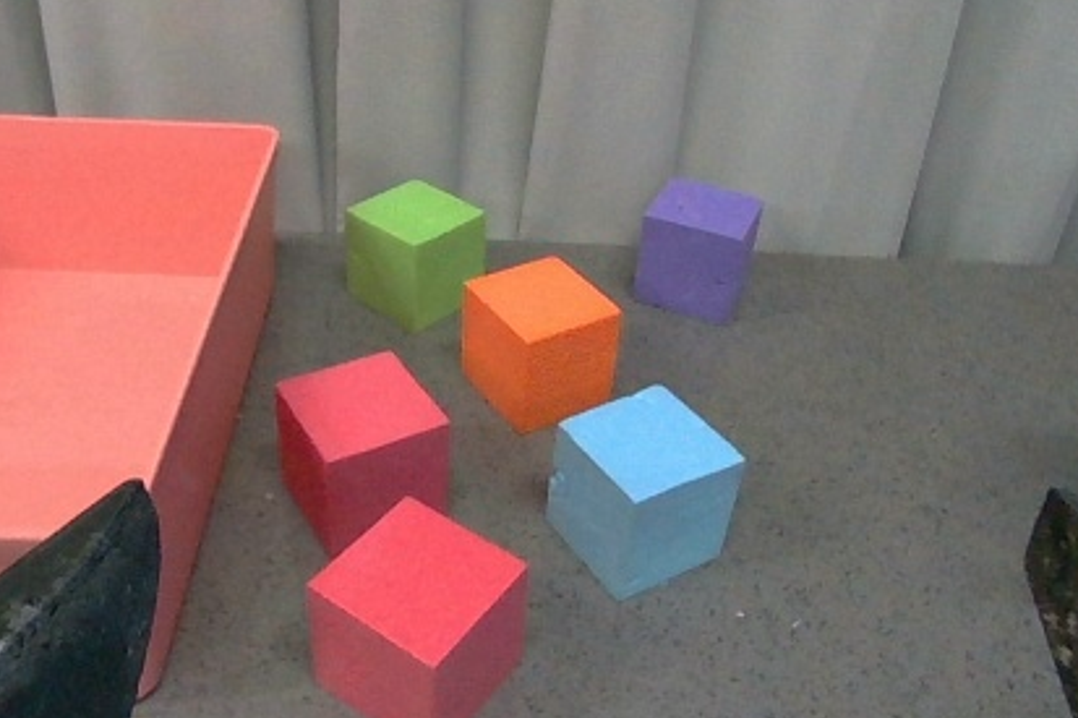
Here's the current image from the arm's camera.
1. How wide is the block located at <418, 609> from the gripper's point of view?
8.2cm wide.
2. Range to the block located at <418, 609>?
It's roughly 37.2cm from the lens.
